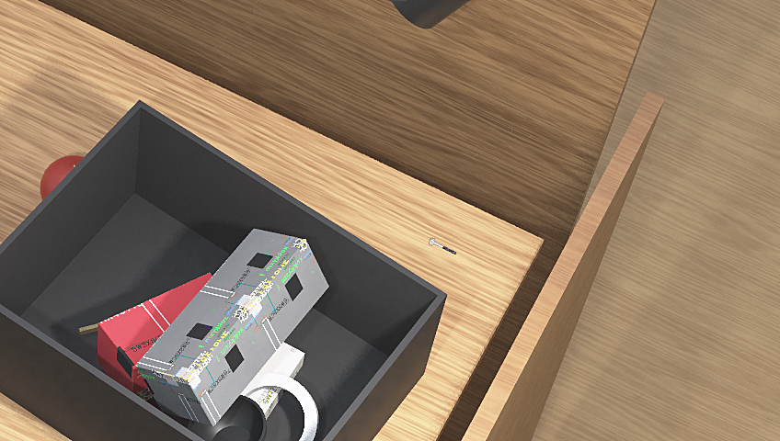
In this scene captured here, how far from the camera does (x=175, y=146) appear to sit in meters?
2.49

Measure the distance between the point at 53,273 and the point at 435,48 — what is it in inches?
20.90

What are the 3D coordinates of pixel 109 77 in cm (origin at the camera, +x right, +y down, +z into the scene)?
(-33.0, -16.8, 269.6)

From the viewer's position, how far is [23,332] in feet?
7.58

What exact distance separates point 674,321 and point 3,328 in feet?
4.97

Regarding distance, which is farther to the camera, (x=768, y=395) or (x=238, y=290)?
(x=768, y=395)

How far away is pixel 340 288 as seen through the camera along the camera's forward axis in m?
2.49

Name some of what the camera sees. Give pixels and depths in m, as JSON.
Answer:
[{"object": "box", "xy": [233, 326], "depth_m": 2.313}]

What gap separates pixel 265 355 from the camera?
2358 mm

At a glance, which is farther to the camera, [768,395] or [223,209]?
[768,395]

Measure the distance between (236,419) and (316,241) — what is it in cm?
20.9

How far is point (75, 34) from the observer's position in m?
2.72

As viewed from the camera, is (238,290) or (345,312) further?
(345,312)

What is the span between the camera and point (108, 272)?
2546 millimetres

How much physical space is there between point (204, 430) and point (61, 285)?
25.5cm

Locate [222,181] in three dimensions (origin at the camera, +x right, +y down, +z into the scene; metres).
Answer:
(-0.182, -0.042, 2.480)

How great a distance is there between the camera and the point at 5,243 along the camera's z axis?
2354mm

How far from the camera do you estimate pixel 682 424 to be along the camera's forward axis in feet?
11.45
